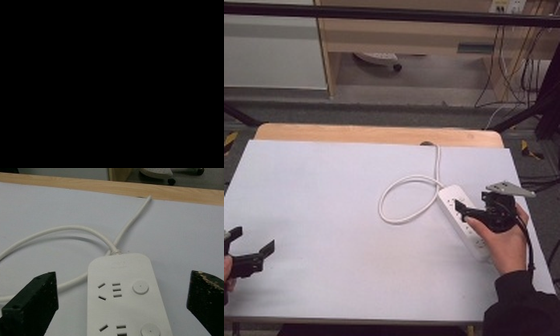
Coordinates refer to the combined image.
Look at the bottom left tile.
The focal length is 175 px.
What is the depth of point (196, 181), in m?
1.284
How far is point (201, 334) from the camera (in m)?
0.158
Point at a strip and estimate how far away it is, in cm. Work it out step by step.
Position in the image: (129, 329)
Endpoints: (88, 306), (164, 306)
Span in the image = 164 − 88 = 76 px
Actual span ≈ 6.5 cm
Depth = focal length × actual span ÷ span in the image = 175 × 6.5 ÷ 76 = 15.0 cm
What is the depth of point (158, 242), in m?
0.236
